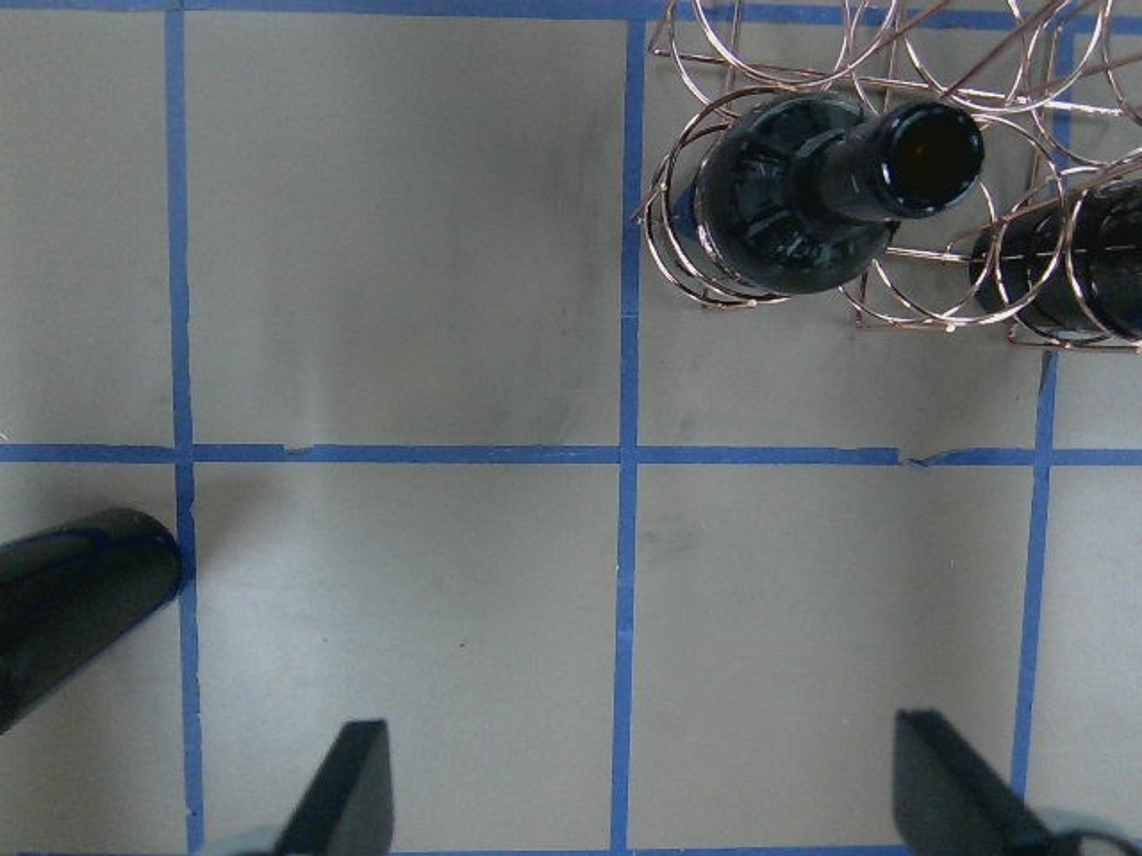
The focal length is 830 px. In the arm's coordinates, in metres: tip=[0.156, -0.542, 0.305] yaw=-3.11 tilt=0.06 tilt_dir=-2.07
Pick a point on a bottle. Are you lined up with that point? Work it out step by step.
Bottle: pixel (798, 197)
Spot straight below the gripper: (582, 510)
Gap right in the image ≈ 0.064 m
Gap up in the image ≈ 0.127 m
Image right, in the arm's axes = (cos(yaw), sin(yaw)) = (cos(-3.11), sin(-3.11)) = (-1.000, -0.032)
Image up, in the arm's axes = (-sin(yaw), cos(yaw)) = (0.032, -1.000)
Move = gap right × image right + gap up × image up = 0.064 × (-1.000, -0.032) + 0.127 × (0.032, -1.000) = (-0.060, -0.129) m
Goal = tip + move = (0.156, -0.542) + (-0.060, -0.129) = (0.096, -0.671) m
Length of the move = √((-0.060)² + (-0.129)²) = 0.142 m
Lined up (within 0.02 m)? 0.142 ≥ 0.02, so no
